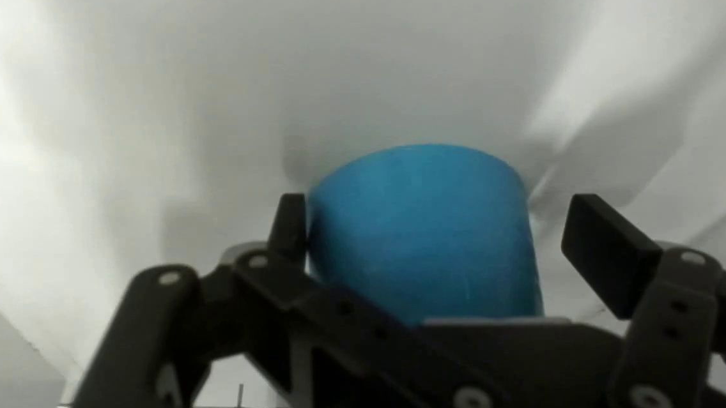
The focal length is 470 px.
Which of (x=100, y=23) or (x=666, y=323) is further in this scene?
(x=100, y=23)

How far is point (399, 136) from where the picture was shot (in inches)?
5.88

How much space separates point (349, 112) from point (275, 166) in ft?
0.110

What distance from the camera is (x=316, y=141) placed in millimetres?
150

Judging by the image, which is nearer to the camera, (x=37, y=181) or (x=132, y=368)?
(x=132, y=368)

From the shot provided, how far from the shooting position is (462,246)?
5.22 inches

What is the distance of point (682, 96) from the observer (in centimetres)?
14.1

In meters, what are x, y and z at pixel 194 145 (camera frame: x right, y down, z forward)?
(-0.054, -0.019, 0.149)

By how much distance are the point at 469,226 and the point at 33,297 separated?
0.203m

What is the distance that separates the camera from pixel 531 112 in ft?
0.473

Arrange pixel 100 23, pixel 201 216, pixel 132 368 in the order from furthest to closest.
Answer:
pixel 201 216 → pixel 100 23 → pixel 132 368

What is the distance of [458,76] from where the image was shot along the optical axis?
0.133m

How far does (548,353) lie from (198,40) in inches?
4.36

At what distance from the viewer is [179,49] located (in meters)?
0.124

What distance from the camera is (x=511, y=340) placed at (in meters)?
0.091

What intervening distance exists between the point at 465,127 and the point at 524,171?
3.1cm

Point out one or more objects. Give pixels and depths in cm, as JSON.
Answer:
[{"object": "small light-blue cup", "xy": [427, 240], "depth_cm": 13.3}]

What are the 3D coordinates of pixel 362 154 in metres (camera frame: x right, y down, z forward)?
(0.000, -0.016, 0.154)
